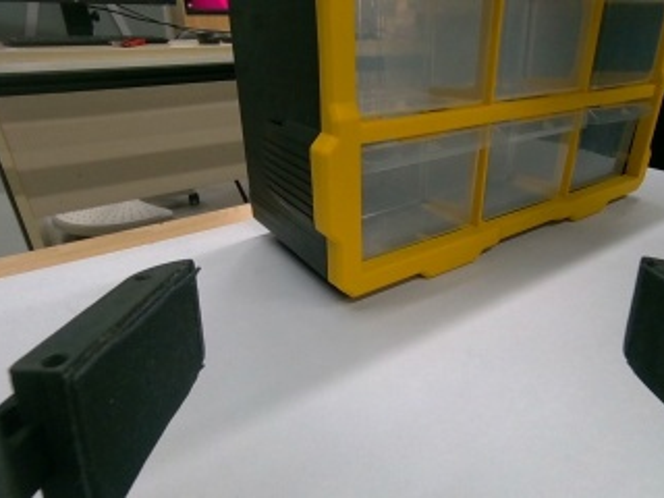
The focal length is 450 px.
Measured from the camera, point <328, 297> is thirteen inches away.
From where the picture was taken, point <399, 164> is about eleven inches away.
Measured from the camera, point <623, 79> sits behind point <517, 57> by three inches.
